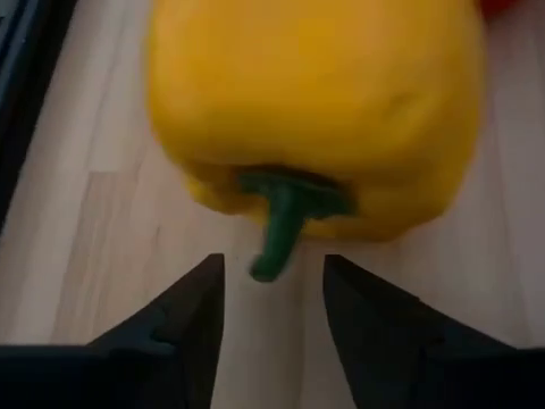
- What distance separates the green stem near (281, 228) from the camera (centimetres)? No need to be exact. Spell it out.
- nine centimetres
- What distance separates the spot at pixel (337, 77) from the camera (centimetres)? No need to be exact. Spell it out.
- six centimetres
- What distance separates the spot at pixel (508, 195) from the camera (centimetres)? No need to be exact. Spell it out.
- eleven centimetres
